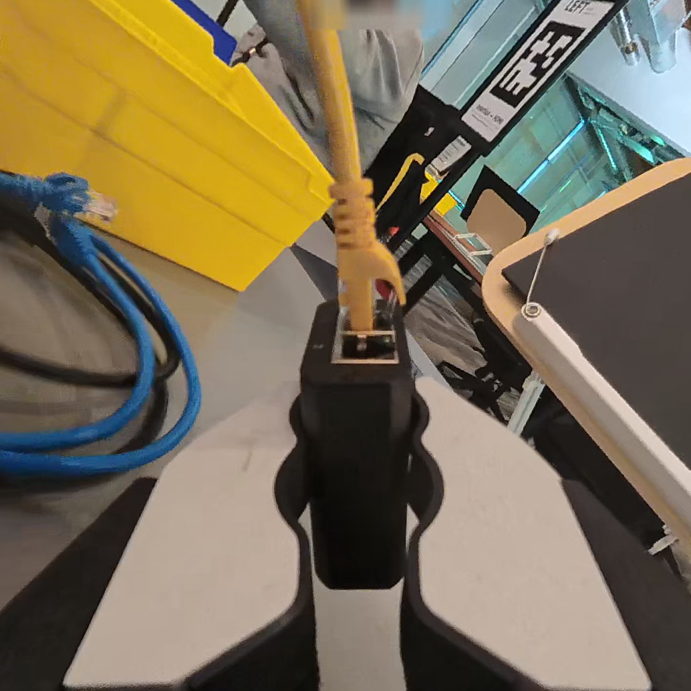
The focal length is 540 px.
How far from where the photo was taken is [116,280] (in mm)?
283

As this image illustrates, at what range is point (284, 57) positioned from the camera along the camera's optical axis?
118.2 centimetres

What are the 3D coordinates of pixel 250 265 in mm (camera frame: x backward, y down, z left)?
(-393, -51, 65)

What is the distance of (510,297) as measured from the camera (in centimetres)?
41.6

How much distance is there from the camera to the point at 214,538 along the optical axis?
78 mm

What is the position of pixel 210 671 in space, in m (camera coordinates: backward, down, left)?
(-0.059, 0.039, 0.016)

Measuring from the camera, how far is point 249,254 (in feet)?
1.271

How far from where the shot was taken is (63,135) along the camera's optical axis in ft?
0.959

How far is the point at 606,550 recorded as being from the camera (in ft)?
0.246

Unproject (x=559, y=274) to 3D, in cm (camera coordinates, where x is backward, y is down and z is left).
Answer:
(-40.4, -4.8, -15.9)

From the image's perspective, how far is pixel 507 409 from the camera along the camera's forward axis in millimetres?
3812

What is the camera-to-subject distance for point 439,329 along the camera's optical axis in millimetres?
4668
